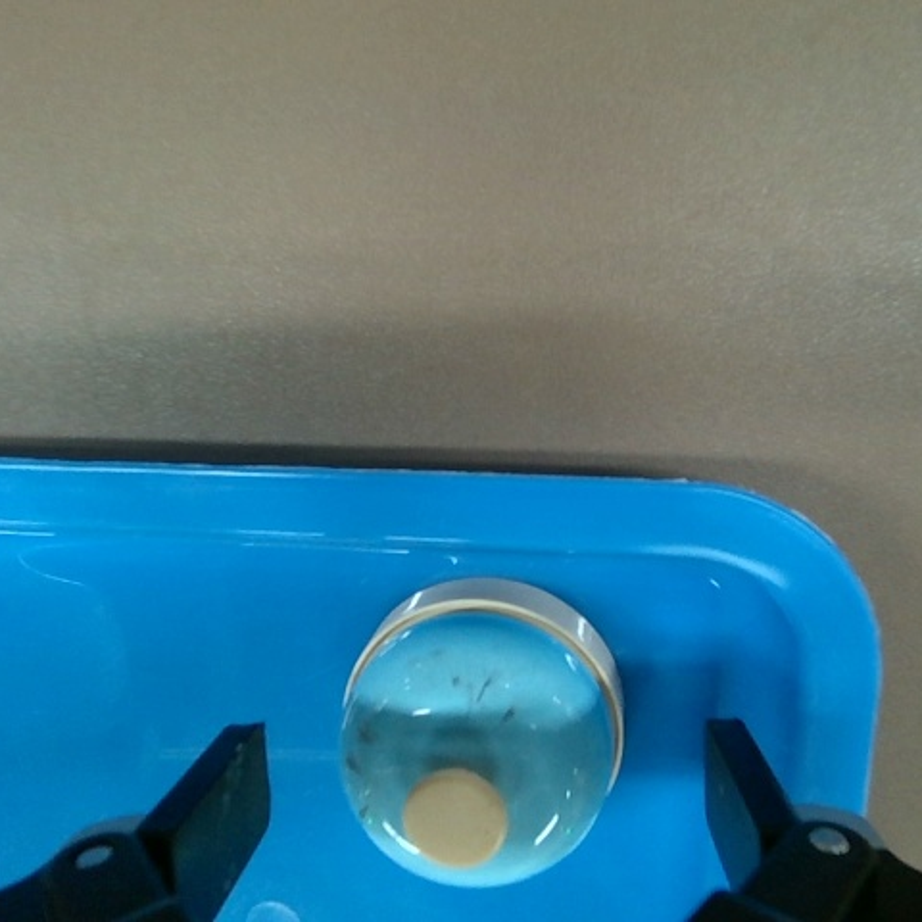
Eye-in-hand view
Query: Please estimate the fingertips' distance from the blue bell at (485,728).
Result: 27 mm
